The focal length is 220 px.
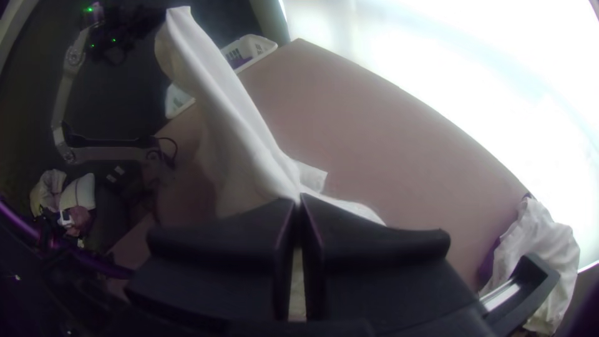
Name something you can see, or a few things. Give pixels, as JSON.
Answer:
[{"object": "crumpled white cloth", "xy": [543, 249]}]

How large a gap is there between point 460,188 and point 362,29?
0.619 m

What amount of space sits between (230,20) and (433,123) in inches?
61.73

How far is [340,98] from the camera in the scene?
556mm

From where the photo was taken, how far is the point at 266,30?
148.2cm

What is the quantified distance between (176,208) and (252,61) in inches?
23.79

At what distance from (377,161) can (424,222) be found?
0.521 ft

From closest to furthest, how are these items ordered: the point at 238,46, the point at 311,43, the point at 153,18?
1. the point at 153,18
2. the point at 311,43
3. the point at 238,46

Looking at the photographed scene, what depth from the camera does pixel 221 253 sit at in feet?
0.121

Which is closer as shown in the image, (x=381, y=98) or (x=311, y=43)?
(x=381, y=98)

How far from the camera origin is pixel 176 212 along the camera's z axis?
1.564 ft

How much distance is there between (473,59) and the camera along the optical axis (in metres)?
0.374

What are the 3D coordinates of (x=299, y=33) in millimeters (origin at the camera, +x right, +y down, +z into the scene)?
(-5, -613, 1088)

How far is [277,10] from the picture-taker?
1.131 m

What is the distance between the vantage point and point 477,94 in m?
0.421

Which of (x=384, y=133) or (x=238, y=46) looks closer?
(x=384, y=133)

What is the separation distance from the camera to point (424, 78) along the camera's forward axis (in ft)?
1.878

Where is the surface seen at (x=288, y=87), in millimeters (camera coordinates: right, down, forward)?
(-35, -170, 642)
